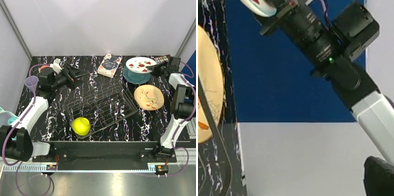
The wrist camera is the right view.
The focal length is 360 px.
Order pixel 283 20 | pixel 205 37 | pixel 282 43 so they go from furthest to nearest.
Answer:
pixel 282 43
pixel 205 37
pixel 283 20

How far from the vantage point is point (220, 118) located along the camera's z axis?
73.6cm

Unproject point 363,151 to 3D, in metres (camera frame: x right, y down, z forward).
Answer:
(0.155, 0.126, 0.852)

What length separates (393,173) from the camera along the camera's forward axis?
0.393 ft

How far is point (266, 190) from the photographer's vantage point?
0.920m

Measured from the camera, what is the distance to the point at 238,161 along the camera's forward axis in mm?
812

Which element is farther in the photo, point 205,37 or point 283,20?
point 205,37

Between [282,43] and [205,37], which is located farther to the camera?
[282,43]

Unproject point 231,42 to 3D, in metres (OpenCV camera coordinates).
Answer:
(-0.146, -0.124, 0.803)

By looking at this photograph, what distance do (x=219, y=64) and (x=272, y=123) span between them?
0.260 meters

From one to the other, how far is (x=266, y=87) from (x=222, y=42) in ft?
0.451

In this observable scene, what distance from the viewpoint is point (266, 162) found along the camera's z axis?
2.983 ft

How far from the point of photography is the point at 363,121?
1.843 feet

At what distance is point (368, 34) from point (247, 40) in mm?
310

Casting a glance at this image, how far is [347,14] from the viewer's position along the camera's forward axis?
1.910ft

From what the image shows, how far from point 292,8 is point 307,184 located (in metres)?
0.496

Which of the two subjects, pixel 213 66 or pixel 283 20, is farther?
pixel 213 66

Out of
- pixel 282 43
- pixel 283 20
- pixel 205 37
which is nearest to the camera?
pixel 283 20

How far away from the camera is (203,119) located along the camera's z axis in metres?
0.637

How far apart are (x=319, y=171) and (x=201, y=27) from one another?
0.458 metres

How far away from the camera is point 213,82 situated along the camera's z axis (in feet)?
2.194

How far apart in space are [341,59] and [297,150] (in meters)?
0.377

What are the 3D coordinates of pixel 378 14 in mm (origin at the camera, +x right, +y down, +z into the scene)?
(179, -182, 811)
